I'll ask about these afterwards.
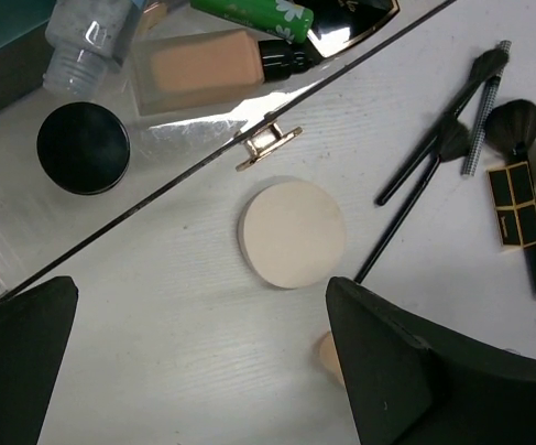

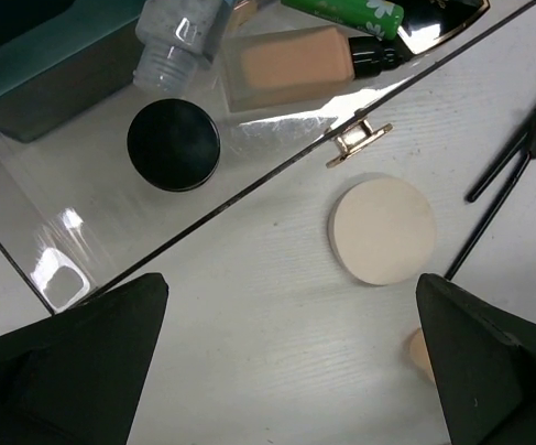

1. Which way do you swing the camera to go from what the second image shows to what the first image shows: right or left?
right
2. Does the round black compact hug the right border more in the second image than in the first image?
yes
